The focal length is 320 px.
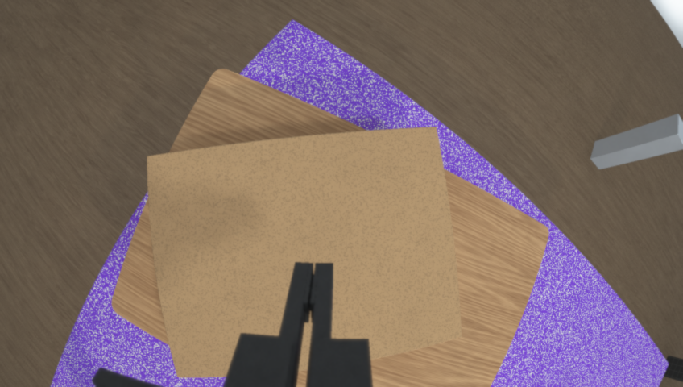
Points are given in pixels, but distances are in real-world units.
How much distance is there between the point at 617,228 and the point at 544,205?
0.722 m

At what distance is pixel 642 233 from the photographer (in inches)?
57.78

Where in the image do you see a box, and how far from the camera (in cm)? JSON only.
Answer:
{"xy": [308, 214], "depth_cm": 21.6}

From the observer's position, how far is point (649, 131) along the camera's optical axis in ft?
3.355

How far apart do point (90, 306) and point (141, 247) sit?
0.326 feet

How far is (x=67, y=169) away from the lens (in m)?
1.049

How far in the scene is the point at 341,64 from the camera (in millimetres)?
308

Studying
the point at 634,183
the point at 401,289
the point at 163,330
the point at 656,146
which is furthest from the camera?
the point at 634,183

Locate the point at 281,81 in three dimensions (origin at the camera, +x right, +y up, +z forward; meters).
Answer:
(-0.060, 0.112, 0.297)

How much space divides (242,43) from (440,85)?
906 mm

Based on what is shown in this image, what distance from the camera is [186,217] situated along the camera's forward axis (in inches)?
8.01

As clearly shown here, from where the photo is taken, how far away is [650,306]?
1434 millimetres

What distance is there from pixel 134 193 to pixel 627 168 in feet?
9.151

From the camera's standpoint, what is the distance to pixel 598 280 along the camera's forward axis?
1.081 feet

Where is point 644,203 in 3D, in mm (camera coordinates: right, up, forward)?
(2146, -71, 1499)

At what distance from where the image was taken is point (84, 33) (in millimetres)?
1117

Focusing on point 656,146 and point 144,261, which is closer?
point 144,261

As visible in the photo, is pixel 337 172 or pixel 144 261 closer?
pixel 337 172
